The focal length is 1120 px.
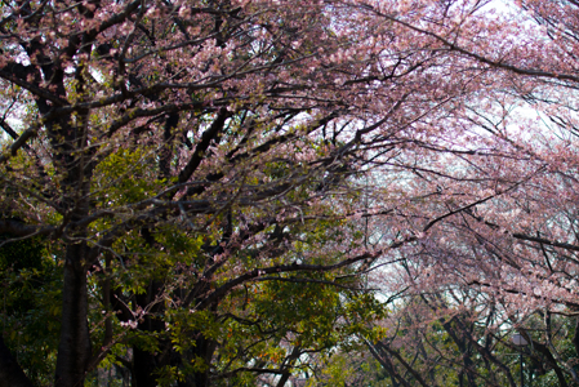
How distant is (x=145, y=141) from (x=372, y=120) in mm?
3032

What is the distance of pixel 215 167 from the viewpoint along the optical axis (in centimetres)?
1183

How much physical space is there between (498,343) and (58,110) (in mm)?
31138

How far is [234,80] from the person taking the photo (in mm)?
10463

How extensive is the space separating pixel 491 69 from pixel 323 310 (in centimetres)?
609

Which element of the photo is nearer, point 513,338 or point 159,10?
point 159,10

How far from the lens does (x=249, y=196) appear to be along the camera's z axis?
9494 mm

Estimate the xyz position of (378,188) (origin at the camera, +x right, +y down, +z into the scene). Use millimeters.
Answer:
(1301, -67, 16453)

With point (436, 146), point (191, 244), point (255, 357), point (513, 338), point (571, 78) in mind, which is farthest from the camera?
point (513, 338)

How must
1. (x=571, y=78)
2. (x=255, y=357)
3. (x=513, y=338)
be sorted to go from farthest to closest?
(x=513, y=338) > (x=255, y=357) > (x=571, y=78)

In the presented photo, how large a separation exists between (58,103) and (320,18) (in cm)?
260

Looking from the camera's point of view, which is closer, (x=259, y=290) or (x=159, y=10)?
(x=159, y=10)

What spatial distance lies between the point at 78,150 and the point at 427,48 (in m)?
3.60

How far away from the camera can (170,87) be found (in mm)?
9276

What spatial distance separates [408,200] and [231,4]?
6550 millimetres

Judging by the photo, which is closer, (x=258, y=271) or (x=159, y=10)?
(x=159, y=10)

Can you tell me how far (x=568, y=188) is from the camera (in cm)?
2022

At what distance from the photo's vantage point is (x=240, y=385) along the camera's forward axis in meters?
20.9

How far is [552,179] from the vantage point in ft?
63.1

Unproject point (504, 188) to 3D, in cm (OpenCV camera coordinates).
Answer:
(312, -7, 1612)

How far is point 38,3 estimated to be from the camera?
31.3 feet

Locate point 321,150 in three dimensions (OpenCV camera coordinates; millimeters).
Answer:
(370, -489, 12837)

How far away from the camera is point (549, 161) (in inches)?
671
